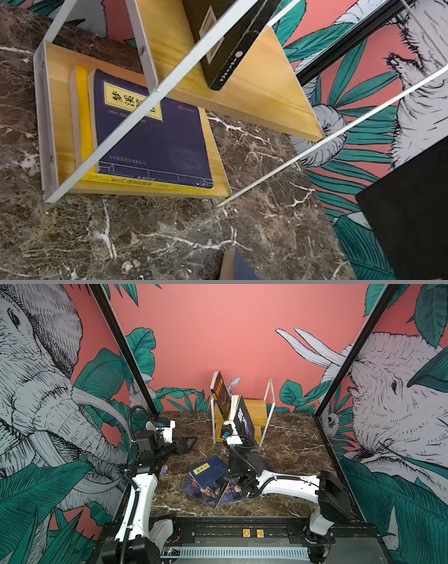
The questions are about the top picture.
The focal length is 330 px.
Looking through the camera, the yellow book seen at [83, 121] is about 37.3 cm away.
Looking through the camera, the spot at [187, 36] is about 32.1 cm away.
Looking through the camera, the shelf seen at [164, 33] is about 29.0 cm away.
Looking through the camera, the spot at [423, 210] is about 28.3 cm away.
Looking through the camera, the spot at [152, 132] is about 44.0 cm away.
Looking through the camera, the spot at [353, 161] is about 91.5 cm away.
